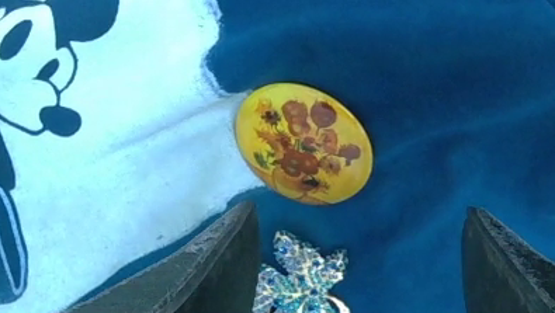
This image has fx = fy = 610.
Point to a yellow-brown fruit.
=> The camera can't see the yellow-brown fruit from here.
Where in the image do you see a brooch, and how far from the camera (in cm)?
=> [304, 143], 18.6 centimetres
